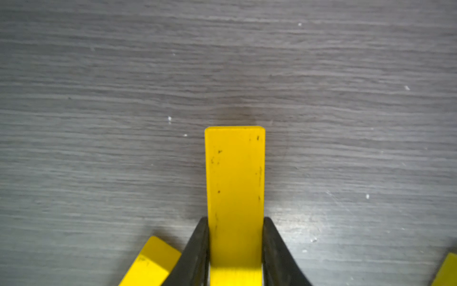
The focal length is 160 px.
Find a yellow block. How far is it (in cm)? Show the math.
Position in the image: (240, 241)
Edges: (207, 206), (263, 206)
Size in the image = 263 - 207 = 56 px
Physical size ≈ 2.7 cm
Distance = focal length * physical size / size in the image = 160 * 2.7 / 56 = 7.7 cm
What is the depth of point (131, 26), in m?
0.083
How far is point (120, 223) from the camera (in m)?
0.099
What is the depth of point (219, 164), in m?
0.073
